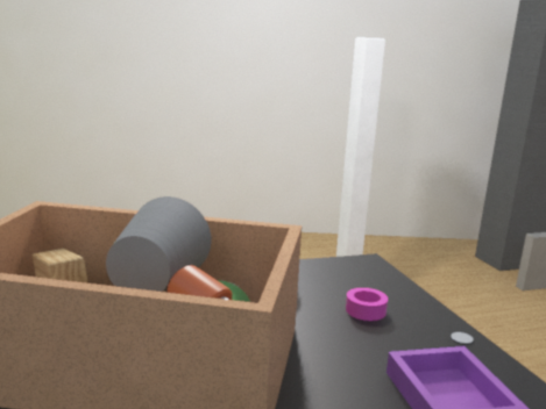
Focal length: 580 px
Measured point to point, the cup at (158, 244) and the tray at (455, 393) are thirty centimetres apart.
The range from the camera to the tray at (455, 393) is fifty-two centimetres.
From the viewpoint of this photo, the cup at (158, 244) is forty-nine centimetres away.
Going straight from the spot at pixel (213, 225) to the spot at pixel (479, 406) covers thirty centimetres.
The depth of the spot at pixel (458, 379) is fifty-five centimetres.
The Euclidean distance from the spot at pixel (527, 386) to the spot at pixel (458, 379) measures seven centimetres.
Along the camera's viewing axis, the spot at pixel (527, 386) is fifty-five centimetres out.
